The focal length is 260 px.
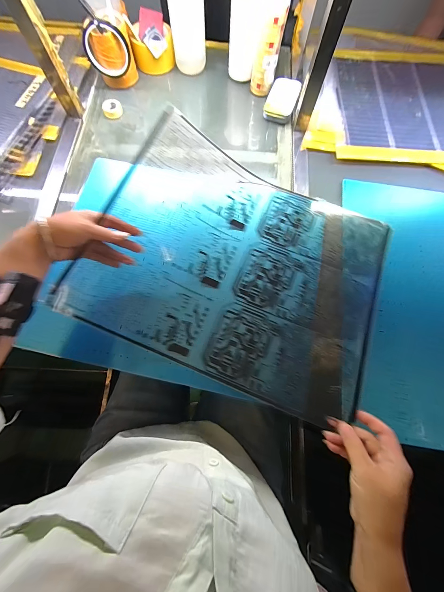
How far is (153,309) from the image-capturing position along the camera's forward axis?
42.9 centimetres

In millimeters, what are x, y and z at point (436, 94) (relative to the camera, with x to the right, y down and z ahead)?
(496, -466, 593)

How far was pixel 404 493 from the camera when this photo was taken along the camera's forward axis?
290 mm

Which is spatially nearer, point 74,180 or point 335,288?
point 335,288

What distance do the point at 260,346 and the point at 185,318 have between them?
0.13 metres

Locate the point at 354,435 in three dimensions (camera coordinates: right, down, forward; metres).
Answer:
(0.176, 0.186, 0.342)

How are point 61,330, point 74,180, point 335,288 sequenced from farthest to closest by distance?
point 74,180
point 335,288
point 61,330

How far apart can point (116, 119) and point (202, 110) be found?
10.06 inches

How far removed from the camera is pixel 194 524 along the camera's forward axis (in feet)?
0.65

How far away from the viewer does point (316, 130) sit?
1.838ft

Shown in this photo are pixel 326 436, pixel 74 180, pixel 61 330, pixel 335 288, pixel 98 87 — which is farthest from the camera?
pixel 98 87

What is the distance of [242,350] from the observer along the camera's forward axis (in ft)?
1.39

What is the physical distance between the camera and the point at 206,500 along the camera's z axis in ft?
0.71

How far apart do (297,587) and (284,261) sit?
40.3 cm

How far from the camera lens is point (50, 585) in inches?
5.63

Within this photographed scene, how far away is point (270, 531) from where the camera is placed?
226mm

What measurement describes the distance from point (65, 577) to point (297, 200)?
0.57 m

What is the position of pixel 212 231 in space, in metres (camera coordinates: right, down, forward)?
(-0.017, -0.121, 0.481)

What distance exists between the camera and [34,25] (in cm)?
42.7

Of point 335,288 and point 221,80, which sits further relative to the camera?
point 221,80

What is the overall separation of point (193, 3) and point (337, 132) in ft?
1.28

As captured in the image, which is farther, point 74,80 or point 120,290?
point 74,80

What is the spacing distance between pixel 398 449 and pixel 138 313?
0.41 metres
